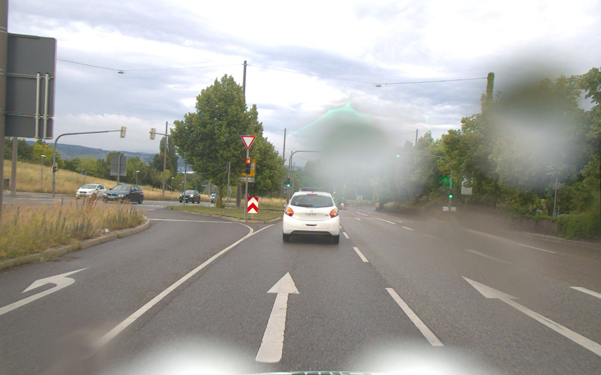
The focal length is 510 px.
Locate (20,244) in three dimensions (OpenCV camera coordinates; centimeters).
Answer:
(-553, 111, 981)

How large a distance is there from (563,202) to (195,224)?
63.7 feet

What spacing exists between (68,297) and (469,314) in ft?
17.6

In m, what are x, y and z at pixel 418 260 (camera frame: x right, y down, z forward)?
(2.55, 1.64, 11.45)

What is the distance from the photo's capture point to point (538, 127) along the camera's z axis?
93.8ft

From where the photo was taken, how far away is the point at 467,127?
3879 centimetres

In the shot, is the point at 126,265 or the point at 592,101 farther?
the point at 592,101

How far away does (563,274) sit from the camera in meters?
10.1

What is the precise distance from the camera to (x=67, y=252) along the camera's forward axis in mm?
11078

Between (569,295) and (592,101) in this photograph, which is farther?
(592,101)

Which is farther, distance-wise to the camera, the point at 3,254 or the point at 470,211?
the point at 470,211

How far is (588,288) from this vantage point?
8.58 m

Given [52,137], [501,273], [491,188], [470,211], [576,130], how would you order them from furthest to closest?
[470,211] → [491,188] → [576,130] → [52,137] → [501,273]

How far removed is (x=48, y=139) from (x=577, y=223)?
2072 cm

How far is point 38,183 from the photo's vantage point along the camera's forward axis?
61198 mm

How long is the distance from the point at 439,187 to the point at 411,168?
29.6ft

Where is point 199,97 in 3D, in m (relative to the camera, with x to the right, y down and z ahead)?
(-7.97, -6.24, 38.02)

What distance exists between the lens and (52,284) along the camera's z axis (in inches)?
307

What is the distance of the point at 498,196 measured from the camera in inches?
1409

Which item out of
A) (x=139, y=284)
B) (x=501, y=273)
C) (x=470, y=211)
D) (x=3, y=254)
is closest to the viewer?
(x=139, y=284)

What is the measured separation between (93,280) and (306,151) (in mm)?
38350

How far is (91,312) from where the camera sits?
6089 mm

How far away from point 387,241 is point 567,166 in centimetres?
1567
